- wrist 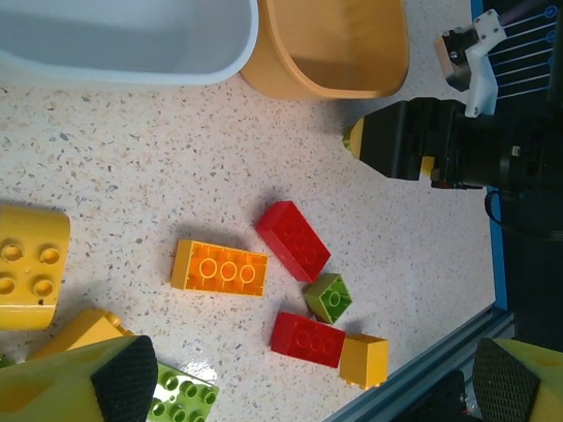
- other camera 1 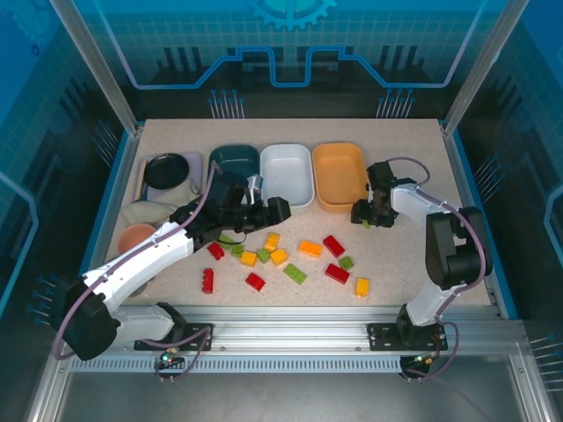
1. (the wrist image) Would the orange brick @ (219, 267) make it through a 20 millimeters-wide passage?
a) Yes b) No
b)
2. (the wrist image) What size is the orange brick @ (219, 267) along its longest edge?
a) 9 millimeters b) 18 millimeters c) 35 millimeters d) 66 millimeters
d)
